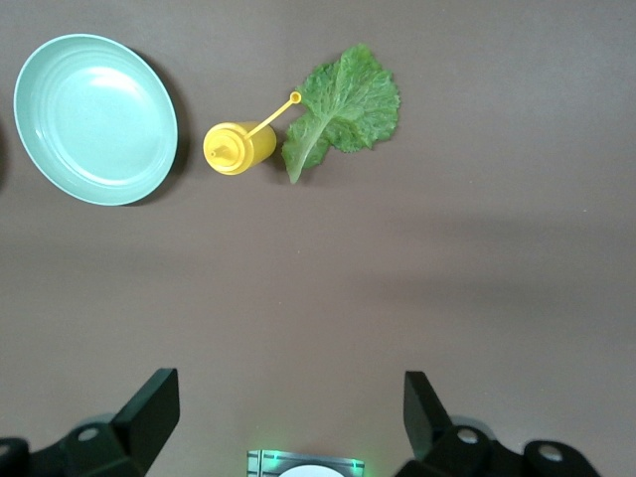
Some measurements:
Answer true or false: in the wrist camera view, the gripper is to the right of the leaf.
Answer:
false
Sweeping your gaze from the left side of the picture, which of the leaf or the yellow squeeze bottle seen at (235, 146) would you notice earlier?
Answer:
the yellow squeeze bottle
